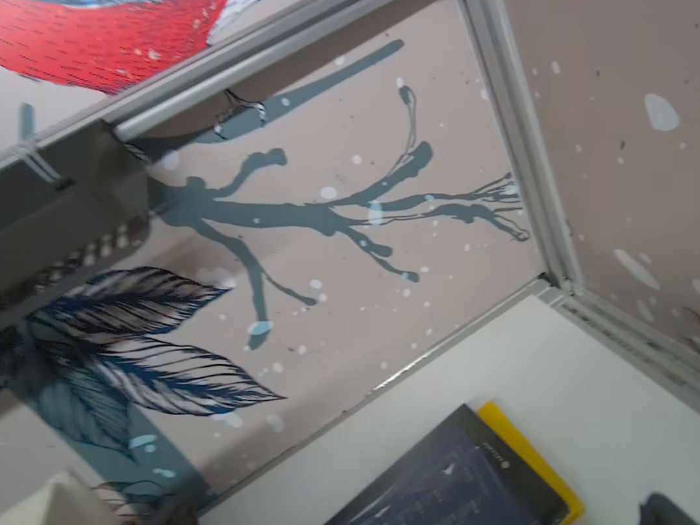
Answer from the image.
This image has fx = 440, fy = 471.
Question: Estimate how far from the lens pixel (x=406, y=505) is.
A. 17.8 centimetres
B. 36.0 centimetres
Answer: B. 36.0 centimetres

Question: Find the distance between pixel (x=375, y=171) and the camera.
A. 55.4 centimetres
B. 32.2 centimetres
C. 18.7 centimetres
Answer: A. 55.4 centimetres

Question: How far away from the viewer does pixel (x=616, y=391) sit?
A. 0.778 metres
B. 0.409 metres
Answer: B. 0.409 metres

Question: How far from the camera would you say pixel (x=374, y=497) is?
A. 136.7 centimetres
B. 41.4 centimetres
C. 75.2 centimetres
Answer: B. 41.4 centimetres

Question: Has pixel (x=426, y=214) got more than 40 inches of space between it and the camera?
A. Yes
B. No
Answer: B. No

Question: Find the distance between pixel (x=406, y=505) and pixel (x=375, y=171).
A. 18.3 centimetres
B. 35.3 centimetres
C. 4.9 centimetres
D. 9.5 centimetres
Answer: B. 35.3 centimetres

